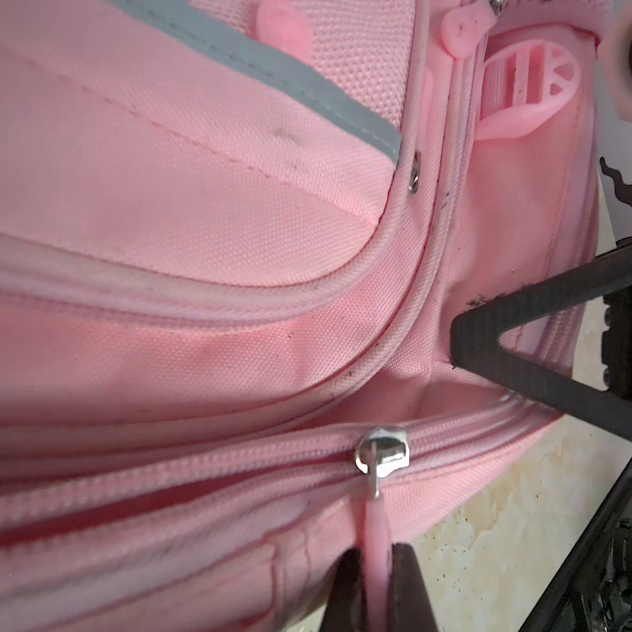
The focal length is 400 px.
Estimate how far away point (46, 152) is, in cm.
6.6
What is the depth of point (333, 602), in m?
0.074
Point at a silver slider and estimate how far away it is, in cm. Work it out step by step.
Position in the image: (382, 457)
Edge pixels: (365, 473), (405, 431)
Size in pixels = √((405 − 365)² + (473 − 431)²) = 58 px
Actual size ≈ 1.4 cm
Distance = focal length × actual size ÷ size in pixels = 400 × 1.4 ÷ 58 = 9.7 cm
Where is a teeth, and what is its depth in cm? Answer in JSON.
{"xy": [474, 430], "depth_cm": 11.9}
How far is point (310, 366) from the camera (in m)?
0.103
